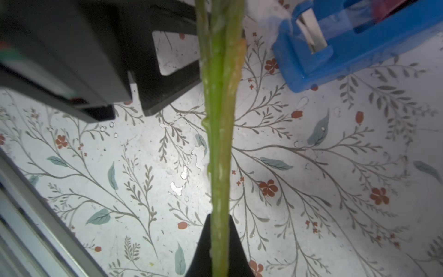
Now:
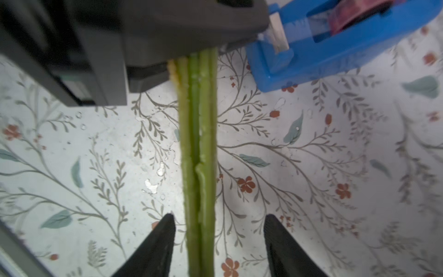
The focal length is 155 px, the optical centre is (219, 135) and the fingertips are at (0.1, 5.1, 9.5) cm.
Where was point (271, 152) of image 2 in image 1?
[294, 155]
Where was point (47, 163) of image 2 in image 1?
[88, 168]
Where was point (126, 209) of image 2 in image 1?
[154, 210]
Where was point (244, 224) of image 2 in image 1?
[267, 228]
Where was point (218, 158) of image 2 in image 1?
[238, 161]
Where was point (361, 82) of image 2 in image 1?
[400, 73]
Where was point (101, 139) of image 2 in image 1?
[130, 146]
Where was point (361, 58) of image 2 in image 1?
[399, 46]
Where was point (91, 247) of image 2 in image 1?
[127, 242]
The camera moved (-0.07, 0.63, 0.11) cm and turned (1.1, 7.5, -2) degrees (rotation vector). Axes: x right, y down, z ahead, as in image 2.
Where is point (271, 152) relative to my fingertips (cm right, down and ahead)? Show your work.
Same point in image 1: (294, 155)
Lens distortion: small
With the camera's turn undone = (294, 155) rotated by (-1.1, -7.5, 2) degrees = (270, 159)
Shift in y = 159 - 152 = 7 px, too small to triangulate
Estimated depth ~ 14.5 cm
Right of the camera = (x - centre x) * depth / focal length = (271 - 219) * 14.5 / 155 = 4.9 cm
Down from the camera = (y - centre y) * depth / focal length = (152 - 135) * 14.5 / 155 = 1.6 cm
From the fingertips = (right, down, depth) - fingertips = (4.9, 1.6, 14.5) - (0.1, 5.1, 9.5) = (4.8, -3.5, 5.0) cm
Is that point where the fingertips would close? no
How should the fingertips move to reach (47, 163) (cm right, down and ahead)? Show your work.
Same point in image 1: (88, 168)
Lens distortion: small
With the camera's turn undone = (88, 168) rotated by (-1.1, -7.5, 2) degrees = (47, 170)
Shift in y = 170 - 163 = 7 px, too small to triangulate
Estimated depth ~ 15.2 cm
Right of the camera = (x - centre x) * depth / focal length = (47 - 219) * 15.2 / 155 = -16.9 cm
Down from the camera = (y - centre y) * depth / focal length = (163 - 135) * 15.2 / 155 = 2.7 cm
From the fingertips = (right, down, depth) - fingertips = (-16.9, 2.7, 15.2) - (0.1, 5.1, 9.5) = (-17.0, -2.4, 5.7) cm
Is that point where the fingertips would close? no
